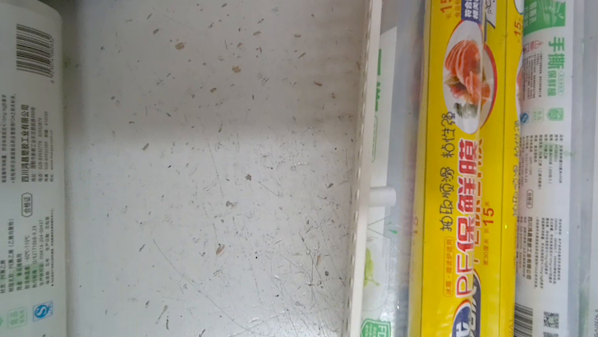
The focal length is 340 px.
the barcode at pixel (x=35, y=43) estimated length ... 3 cm
